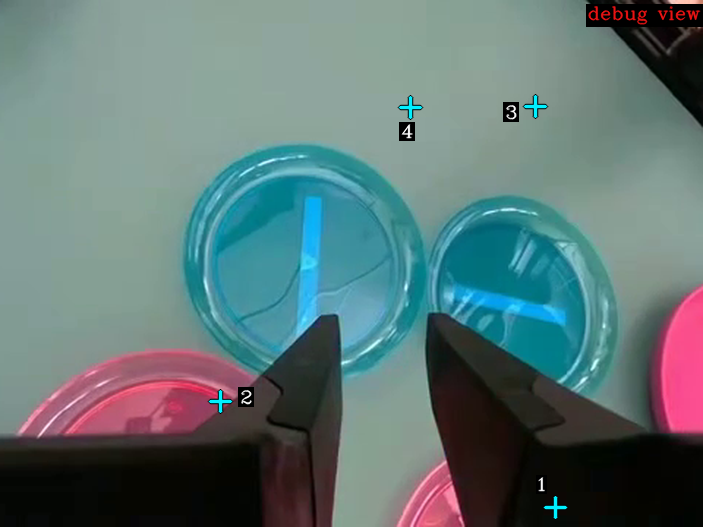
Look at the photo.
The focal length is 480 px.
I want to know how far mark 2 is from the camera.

about 27.5 cm

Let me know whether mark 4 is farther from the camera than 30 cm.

yes

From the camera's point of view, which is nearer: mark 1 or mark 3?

mark 1

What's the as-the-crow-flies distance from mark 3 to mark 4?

about 12.2 cm

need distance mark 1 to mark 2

about 24.8 cm

